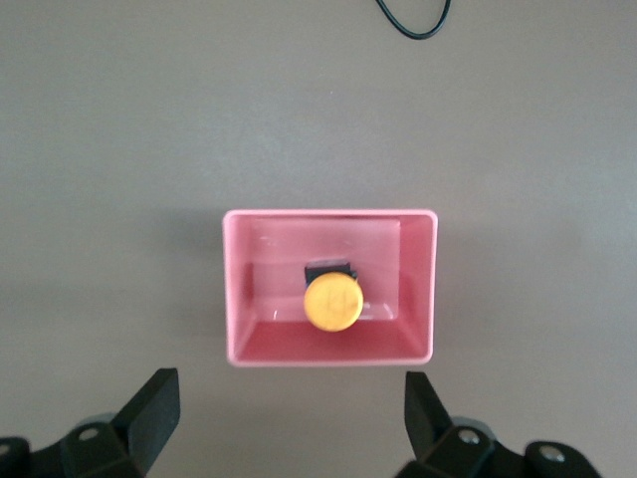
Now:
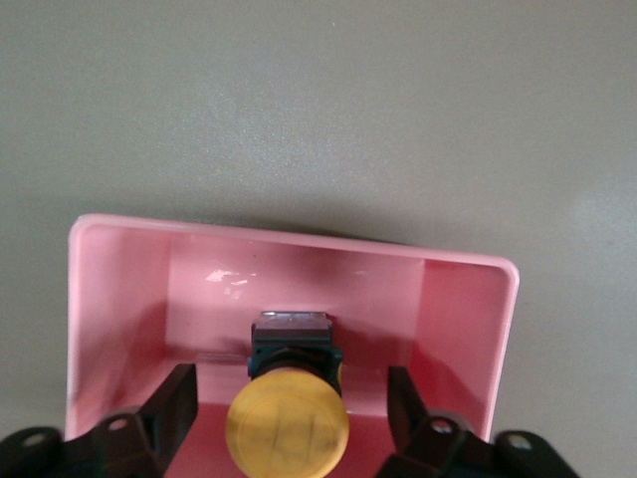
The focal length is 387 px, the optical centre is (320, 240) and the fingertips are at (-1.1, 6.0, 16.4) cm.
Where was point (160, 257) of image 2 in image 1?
[248, 237]
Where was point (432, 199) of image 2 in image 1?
[400, 185]
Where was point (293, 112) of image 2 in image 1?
[313, 145]
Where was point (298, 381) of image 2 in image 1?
[335, 278]
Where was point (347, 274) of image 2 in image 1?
[355, 234]
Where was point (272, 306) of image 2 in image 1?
[313, 259]
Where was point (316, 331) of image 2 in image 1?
[340, 265]
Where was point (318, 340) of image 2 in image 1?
[343, 267]
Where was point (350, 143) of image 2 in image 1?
[349, 159]
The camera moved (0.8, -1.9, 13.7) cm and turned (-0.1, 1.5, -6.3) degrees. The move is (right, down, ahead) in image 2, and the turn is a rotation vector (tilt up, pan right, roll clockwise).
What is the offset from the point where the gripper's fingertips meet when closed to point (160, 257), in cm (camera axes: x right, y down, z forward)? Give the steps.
In image 1: (248, 237)
Lens distortion: small
Corrected for the turn = (248, 237) rotated by (0.1, -1.5, 6.3) degrees = (238, 228)
Shift in x = 238 − 160 = 78 px
Pixels from centre = 238 − 320 = -82 px
Depth = (focal length × move right − pixels from centre × move ahead) / shift = (387 × 0.8 − (-82) × 13.7) / 78 = (309.6 − (-1123.4)) / 78 = 1433 / 78 = 18.4 cm
Right of the camera = (x − centre x) × depth / focal length = (160 − 320) × 18.4 / 387 = -7.6 cm
Down from the camera = (y − centre y) × depth / focal length = (257 − 240) × 18.4 / 387 = 0.8 cm
Offset = (right, down, depth) − fingertips = (-7.6, 0.8, 18.4) − (-1.1, 6.0, 16.4) = (-6.5, -5.2, 2.0) cm
Between the fingers? no
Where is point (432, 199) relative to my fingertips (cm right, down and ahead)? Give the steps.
In image 1: (400, 185)
Lens distortion: small
Corrected for the turn = (400, 185) rotated by (0.1, -1.5, 6.3) degrees = (395, 193)
Shift in x = 395 − 432 = -37 px
Pixels from centre = 395 − 320 = 75 px
Depth = (focal length × move right − pixels from centre × move ahead) / shift = (387 × 0.8 − 75 × 13.7) / (-37) = (309.6 − 1027.5) / (-37) = -717.9 / (-37) = 19.4 cm
Right of the camera = (x − centre x) × depth / focal length = (432 − 320) × 19.4 / 387 = 5.6 cm
Down from the camera = (y − centre y) × depth / focal length = (199 − 240) × 19.4 / 387 = -2.1 cm
Offset = (right, down, depth) − fingertips = (5.6, -2.1, 19.4) − (-1.1, 6.0, 16.4) = (6.7, -8.1, 3.0) cm
Between the fingers? no
